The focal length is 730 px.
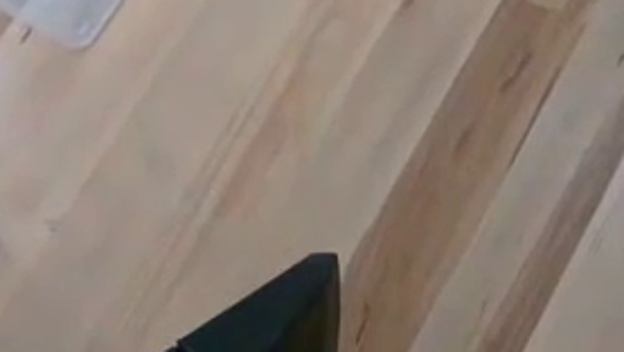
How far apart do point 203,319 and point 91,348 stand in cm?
5.4

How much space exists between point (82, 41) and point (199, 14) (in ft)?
0.207

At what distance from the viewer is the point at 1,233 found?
379mm

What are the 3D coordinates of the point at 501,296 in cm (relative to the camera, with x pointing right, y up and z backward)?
(8.6, -5.5, -32.3)

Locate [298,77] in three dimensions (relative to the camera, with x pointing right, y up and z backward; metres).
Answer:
(-0.006, 0.049, -0.370)

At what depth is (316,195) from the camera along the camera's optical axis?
35.3 centimetres

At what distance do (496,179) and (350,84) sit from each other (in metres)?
0.087

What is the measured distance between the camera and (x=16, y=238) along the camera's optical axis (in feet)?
1.236

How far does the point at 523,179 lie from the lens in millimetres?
334

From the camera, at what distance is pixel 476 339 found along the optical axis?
321mm

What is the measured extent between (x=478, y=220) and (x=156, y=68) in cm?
18.1

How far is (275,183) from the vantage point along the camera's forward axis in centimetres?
35.8

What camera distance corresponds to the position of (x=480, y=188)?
0.338 meters

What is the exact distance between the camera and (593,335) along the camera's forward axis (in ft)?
1.019

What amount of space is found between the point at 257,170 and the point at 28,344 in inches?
5.25

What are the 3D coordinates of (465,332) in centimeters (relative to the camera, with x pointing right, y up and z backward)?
(6.9, -7.0, -32.2)

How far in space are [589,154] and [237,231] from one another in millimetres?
171

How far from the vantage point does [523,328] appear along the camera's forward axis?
317mm
